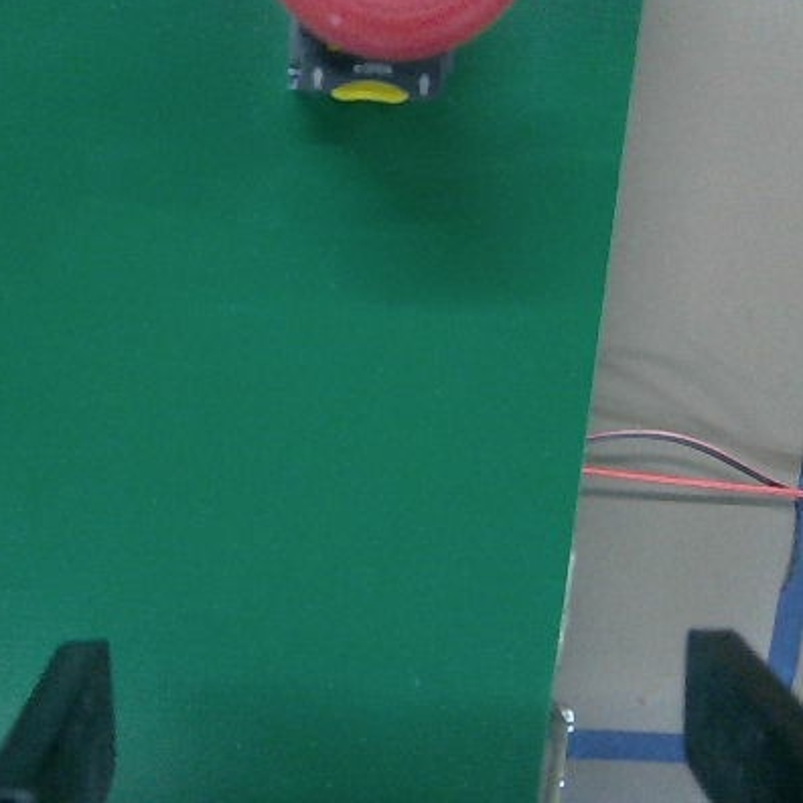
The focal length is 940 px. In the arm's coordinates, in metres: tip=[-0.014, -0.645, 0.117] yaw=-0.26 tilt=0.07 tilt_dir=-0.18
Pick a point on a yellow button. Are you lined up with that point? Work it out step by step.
Yellow button: at (374, 92)
Where the gripper would land: (360, 553)
Offset right in the image ~ 0.001 m
Offset up in the image ~ 0.098 m
Image right, in the arm's axes = (cos(yaw), sin(yaw)) = (cos(-0.26), sin(-0.26)) = (0.966, -0.257)
Image up, in the arm's axes = (-sin(yaw), cos(yaw)) = (0.257, 0.966)
Move = offset right * image right + offset up * image up = 0.001 * (0.966, -0.257) + 0.098 * (0.257, 0.966) = (0.026, 0.094) m
New position = tip + move = (-0.014, -0.645) + (0.026, 0.094) = (0.012, -0.551) m
Length of the move = sqrt(0.026**2 + 0.094**2) = 0.098 m
Lined up (within 0.02 m)? 0.098 >= 0.02, so no
